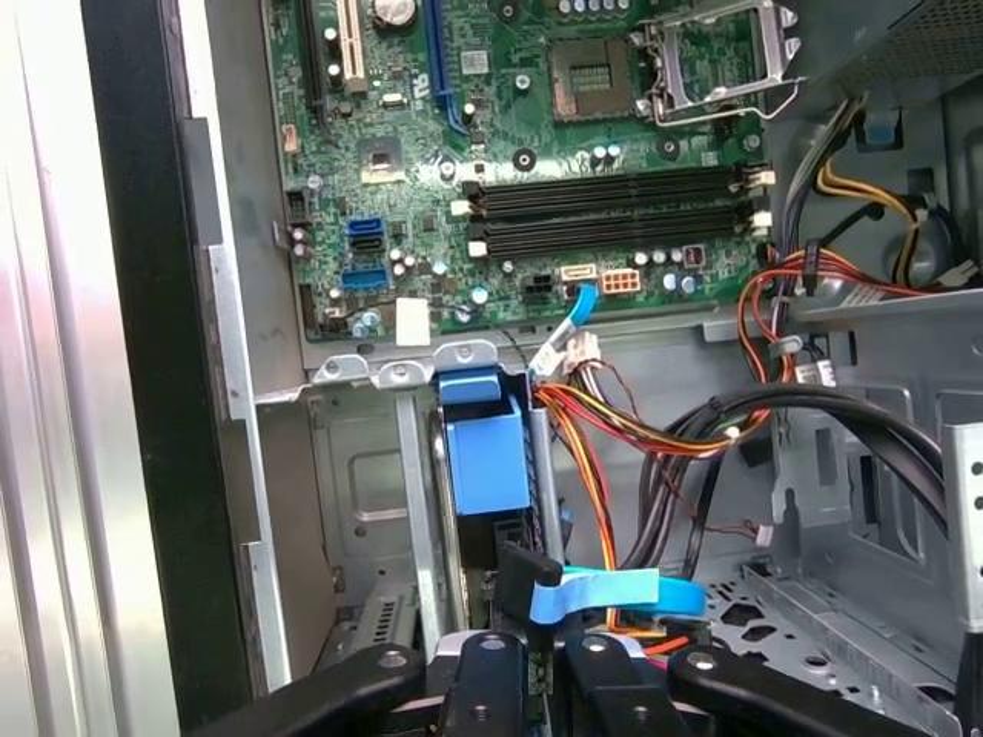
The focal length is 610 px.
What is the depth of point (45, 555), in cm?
31.5
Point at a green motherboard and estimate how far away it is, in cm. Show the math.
Location: (479, 165)
Edges: (283, 171), (761, 143)
Size in pixels = sqrt((761 - 283)^2 + (171 - 143)^2) = 479 px
Physical size ≈ 24.5 cm
Depth = focal length * physical size / size in pixels = 610 * 24.5 / 479 = 31.2 cm
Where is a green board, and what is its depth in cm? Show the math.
Location: (496, 52)
Edges: (283, 172), (759, 137)
Size in pixels = sqrt((759 - 283)^2 + (172 - 137)^2) = 477 px
Physical size ≈ 24.5 cm
Depth = focal length * physical size / size in pixels = 610 * 24.5 / 477 = 31.3 cm
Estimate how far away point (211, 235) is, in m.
0.152
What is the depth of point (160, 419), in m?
0.147
